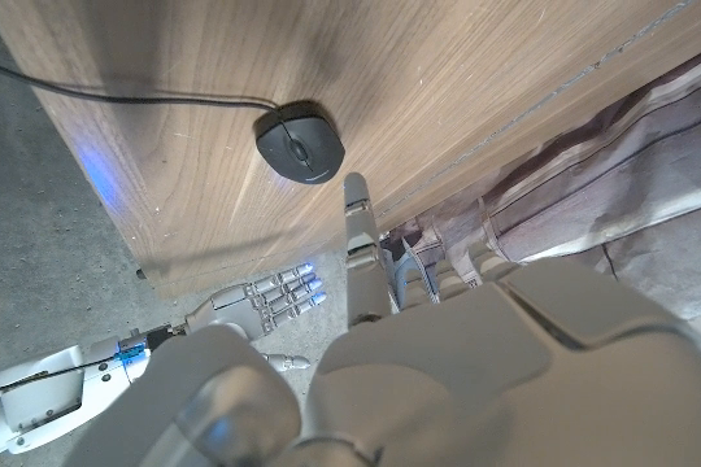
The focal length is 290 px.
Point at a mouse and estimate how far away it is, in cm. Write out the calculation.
Pixel: (299, 144)
Endpoints: (267, 161), (333, 128)
Size in pixels = sqrt((333 - 267)^2 + (161 - 128)^2) = 74 px
Physical size: about 5.6 cm
Depth = focal length * physical size / size in pixels = 290 * 5.6 / 74 = 21.9 cm
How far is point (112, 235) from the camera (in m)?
0.754
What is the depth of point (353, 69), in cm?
19.7
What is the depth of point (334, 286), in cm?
106.2
